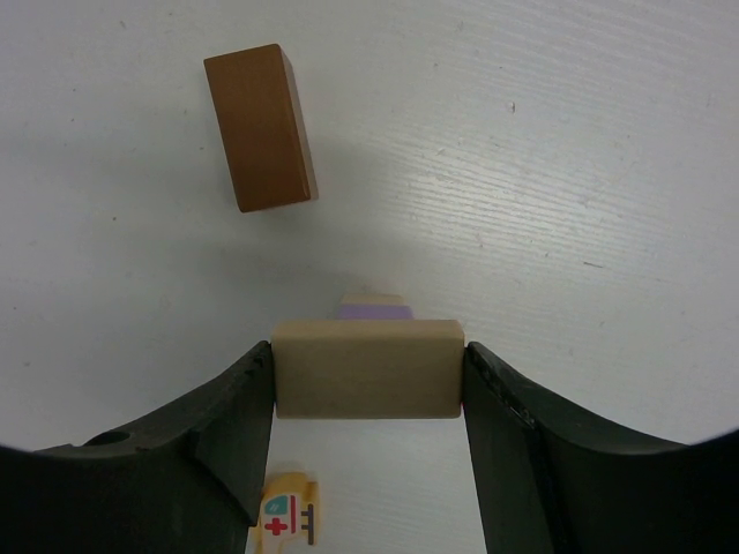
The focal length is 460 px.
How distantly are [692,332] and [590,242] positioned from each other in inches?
2.73

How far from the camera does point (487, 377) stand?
4.35 inches

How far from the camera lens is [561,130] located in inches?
7.97

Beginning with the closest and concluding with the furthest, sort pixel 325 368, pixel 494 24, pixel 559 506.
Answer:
pixel 559 506 → pixel 325 368 → pixel 494 24

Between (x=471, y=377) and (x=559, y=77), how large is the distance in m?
0.147

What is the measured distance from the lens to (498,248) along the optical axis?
0.212 m

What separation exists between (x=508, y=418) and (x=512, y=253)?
0.133 m

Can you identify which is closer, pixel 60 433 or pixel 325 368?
pixel 325 368

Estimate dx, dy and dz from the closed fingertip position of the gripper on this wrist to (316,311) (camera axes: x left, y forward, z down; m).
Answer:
(0.026, 0.069, -0.009)

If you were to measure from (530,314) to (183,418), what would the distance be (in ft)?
0.566

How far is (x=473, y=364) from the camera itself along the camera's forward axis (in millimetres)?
125

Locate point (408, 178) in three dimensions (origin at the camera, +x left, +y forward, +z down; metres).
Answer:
(-0.015, 0.206, -0.046)

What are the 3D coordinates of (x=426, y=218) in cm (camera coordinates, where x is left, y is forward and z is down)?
(-2.4, 21.0, -2.8)

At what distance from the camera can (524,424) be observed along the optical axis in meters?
0.083

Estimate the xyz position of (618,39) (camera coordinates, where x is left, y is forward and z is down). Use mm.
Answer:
(-106, 196, -105)

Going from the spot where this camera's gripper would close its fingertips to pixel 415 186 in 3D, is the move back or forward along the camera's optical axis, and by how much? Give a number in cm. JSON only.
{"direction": "forward", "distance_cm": 5.8}

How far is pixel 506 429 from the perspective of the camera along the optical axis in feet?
0.308

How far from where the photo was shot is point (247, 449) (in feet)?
0.352

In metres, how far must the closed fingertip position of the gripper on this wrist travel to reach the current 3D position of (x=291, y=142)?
0.087

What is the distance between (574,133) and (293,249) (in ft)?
0.452

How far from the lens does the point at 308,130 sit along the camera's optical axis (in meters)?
0.203

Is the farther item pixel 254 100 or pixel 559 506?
pixel 254 100

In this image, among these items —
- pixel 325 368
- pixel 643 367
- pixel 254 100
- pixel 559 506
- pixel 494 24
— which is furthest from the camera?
pixel 643 367

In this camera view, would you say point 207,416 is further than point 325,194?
No

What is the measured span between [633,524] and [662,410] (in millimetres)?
210

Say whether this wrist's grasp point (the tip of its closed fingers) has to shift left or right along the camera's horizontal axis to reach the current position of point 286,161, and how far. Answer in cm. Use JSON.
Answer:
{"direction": "left", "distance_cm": 3.2}

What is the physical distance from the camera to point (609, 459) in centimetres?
5.3
